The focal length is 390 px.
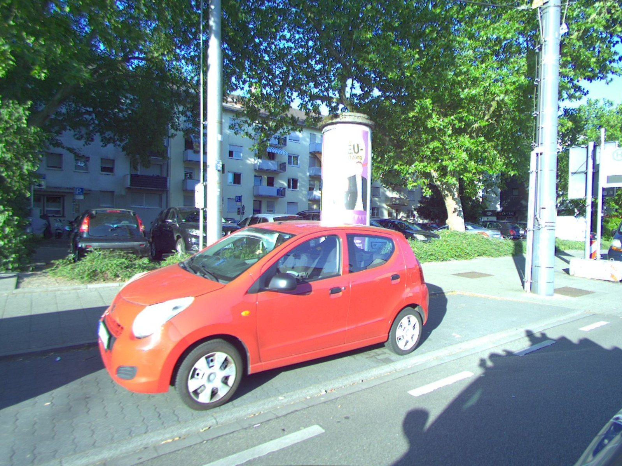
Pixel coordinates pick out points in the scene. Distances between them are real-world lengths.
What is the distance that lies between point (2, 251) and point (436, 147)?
43.4 ft

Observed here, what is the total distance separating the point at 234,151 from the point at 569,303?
3767 centimetres

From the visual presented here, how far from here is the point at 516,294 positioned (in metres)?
7.85

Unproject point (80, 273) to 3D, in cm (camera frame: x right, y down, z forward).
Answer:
(-424, 71, 712)

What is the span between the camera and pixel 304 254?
4754 mm

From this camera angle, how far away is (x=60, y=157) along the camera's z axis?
106 feet

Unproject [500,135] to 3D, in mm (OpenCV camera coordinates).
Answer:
(8469, -4185, 17116)

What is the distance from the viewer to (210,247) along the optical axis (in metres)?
4.25

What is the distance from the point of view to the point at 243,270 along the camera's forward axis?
11.1 feet

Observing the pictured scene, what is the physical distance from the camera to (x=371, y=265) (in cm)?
417

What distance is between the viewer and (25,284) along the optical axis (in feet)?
21.6

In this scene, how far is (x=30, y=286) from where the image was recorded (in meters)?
6.47

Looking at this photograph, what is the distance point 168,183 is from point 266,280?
34.4 metres

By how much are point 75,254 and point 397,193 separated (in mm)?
52006

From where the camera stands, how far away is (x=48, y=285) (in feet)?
21.7

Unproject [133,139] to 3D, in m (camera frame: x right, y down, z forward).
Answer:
(-12.15, -6.15, 26.42)

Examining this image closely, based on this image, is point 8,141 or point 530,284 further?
point 8,141

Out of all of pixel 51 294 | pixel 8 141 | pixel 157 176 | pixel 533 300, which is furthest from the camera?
pixel 157 176

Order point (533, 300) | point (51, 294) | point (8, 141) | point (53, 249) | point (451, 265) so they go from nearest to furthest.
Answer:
1. point (51, 294)
2. point (533, 300)
3. point (8, 141)
4. point (451, 265)
5. point (53, 249)

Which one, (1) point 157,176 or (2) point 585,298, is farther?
(1) point 157,176

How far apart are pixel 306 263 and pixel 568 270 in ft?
35.8

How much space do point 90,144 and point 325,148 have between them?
30032mm

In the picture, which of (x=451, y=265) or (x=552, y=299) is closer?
(x=552, y=299)
